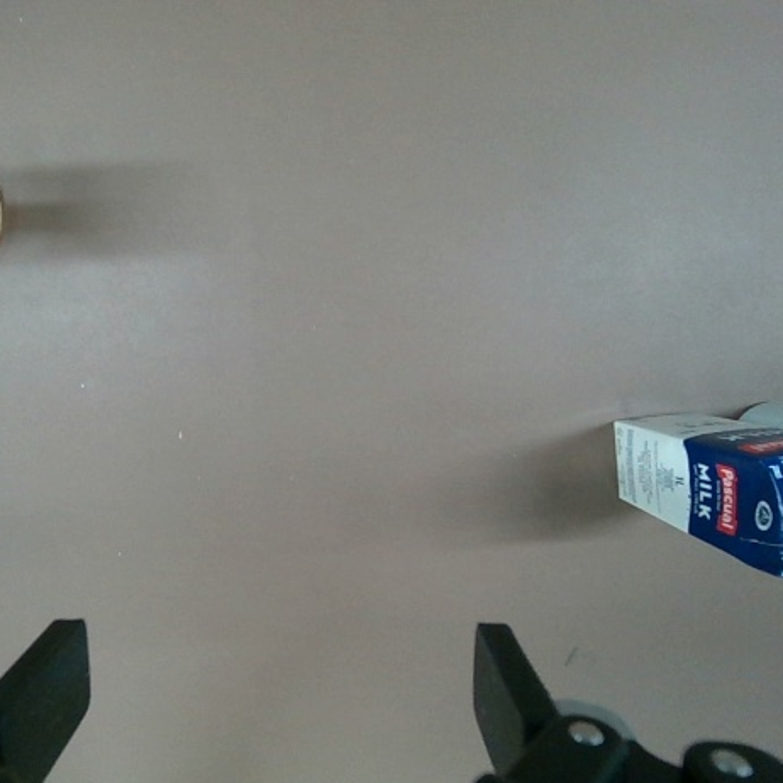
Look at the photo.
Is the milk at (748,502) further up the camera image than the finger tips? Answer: Yes.
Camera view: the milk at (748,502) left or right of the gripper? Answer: Right for the milk at (748,502).
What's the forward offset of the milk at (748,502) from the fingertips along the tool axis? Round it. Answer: 0.24 m or so.
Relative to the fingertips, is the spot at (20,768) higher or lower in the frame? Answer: The spot at (20,768) is lower in the frame.
